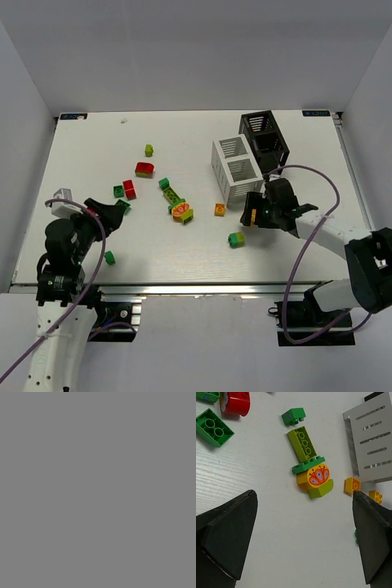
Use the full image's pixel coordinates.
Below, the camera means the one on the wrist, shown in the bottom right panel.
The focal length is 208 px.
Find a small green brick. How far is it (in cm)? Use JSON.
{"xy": [293, 415], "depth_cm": 38.0}
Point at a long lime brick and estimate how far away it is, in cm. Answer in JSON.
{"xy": [302, 443], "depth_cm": 39.4}
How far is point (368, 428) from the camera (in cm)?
48.9
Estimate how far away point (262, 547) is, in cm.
32.0
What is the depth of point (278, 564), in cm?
33.1
